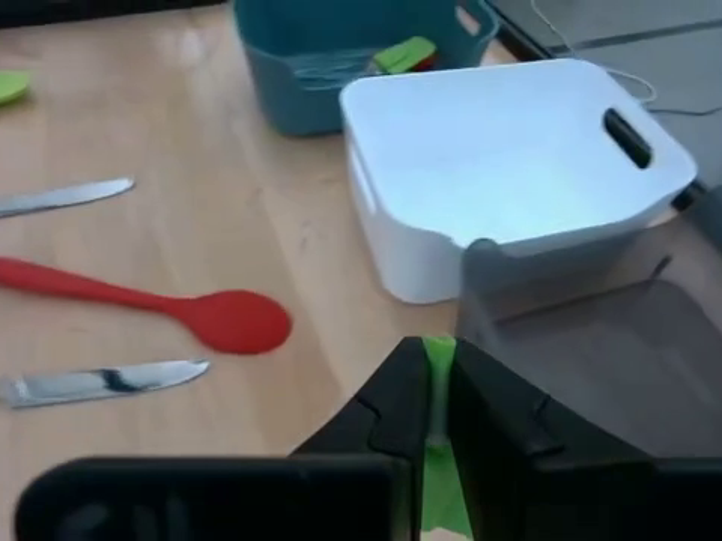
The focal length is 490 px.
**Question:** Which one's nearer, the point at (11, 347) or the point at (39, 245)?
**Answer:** The point at (11, 347) is the nearer one.

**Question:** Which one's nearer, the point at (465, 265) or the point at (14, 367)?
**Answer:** The point at (465, 265) is the nearer one.

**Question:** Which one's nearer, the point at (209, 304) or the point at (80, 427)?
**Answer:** The point at (80, 427) is the nearer one.

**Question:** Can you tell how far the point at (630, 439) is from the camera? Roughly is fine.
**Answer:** 26 centimeters, roughly.

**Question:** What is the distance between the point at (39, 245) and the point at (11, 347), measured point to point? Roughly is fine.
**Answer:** Somewhere around 8 centimeters.

